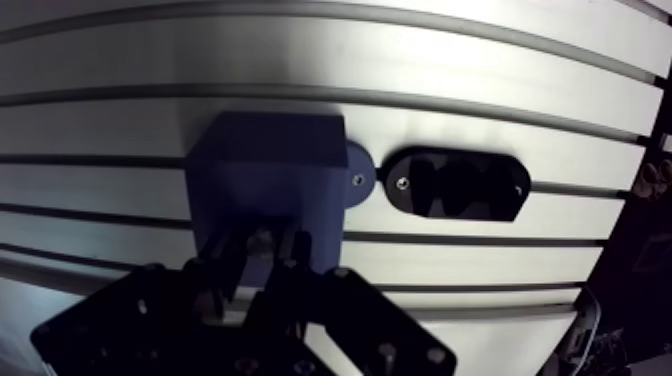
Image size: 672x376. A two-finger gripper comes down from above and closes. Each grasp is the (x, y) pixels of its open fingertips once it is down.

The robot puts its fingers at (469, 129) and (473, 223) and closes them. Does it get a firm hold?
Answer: Yes

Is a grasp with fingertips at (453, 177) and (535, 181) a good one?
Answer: No

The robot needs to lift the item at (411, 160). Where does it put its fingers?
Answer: [[450, 127], [454, 225]]

